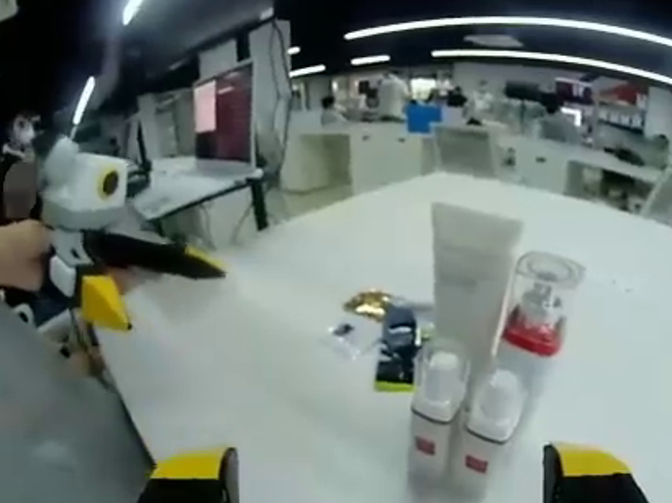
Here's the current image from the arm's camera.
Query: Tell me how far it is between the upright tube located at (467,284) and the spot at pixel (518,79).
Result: 551.1 centimeters
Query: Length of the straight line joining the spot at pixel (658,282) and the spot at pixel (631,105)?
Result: 514.3 centimeters
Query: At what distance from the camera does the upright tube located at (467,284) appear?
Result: 21.0 centimeters
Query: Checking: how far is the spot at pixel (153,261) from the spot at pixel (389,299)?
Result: 30.4 centimeters
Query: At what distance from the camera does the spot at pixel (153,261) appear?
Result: 29.3 centimeters
